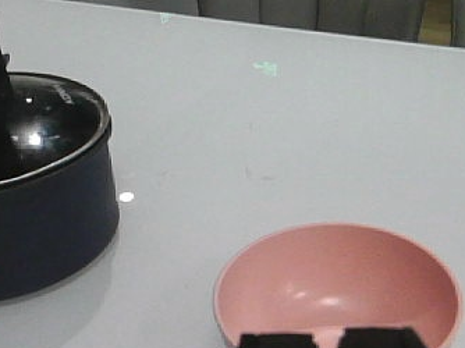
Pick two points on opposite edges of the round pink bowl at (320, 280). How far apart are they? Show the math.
Real span ≈ 13.6 cm
Edges: (216, 318), (452, 276)
Span in the image = √((452 − 216)² + (318 − 276)²) = 240 px
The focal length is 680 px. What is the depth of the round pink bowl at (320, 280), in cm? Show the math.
Distance = focal length × real span ÷ span in the image = 680 × 13.6 ÷ 240 = 38.5 cm
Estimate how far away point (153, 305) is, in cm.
44.9
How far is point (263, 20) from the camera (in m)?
1.428
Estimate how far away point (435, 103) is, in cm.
72.7
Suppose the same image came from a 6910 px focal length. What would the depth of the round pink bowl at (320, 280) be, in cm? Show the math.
Distance = focal length × real span ÷ span in the image = 6910 × 13.6 ÷ 240 = 391.6 cm
